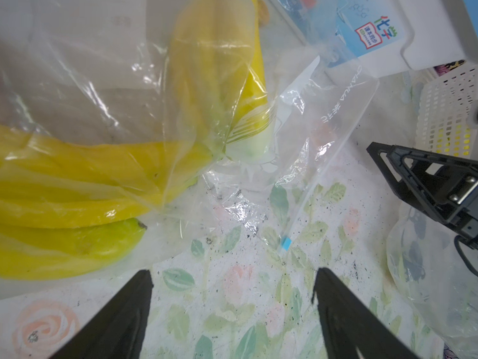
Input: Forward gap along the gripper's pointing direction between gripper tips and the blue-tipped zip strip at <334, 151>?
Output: 0.248 m
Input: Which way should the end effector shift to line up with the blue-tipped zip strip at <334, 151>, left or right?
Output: right
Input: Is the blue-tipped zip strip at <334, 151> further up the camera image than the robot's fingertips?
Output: yes
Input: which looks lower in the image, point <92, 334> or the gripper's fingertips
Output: point <92, 334>
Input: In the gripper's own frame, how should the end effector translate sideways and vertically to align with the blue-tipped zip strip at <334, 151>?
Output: right by 0.156 m; down by 0.053 m
